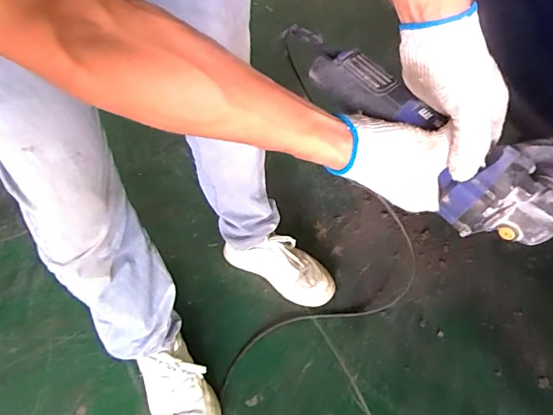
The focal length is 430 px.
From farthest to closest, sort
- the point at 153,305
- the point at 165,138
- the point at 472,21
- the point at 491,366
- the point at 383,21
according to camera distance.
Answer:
the point at 383,21
the point at 165,138
the point at 491,366
the point at 153,305
the point at 472,21

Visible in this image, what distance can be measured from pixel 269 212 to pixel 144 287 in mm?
292

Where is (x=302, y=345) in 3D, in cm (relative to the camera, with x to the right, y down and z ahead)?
(5.2, 27.2, 85.4)

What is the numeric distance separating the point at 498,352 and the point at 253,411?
1.554 ft

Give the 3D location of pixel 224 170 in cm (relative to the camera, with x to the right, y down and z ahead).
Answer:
(-9.1, -6.5, 76.6)

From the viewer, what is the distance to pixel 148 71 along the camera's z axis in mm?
305

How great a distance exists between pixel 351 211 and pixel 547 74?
61.6 cm

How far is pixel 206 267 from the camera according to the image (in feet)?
3.243

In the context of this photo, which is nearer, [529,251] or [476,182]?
[476,182]

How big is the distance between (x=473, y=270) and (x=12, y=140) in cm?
87.3

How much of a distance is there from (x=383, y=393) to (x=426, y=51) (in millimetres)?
638

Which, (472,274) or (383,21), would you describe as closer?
(472,274)

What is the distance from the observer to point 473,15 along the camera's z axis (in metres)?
0.325

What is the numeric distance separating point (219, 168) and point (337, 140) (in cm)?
43.3

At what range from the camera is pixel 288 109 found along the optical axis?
347 mm

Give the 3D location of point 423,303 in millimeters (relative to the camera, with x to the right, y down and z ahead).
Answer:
(306, 199, 884)

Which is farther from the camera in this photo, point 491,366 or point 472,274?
point 472,274

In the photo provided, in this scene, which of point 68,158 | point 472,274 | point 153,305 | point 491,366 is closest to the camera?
point 68,158

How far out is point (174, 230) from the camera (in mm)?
1131

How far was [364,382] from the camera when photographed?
0.789 meters

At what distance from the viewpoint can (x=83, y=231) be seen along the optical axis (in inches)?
19.15

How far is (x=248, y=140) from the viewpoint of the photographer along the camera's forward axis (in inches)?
13.73

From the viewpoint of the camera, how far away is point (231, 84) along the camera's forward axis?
0.325 meters
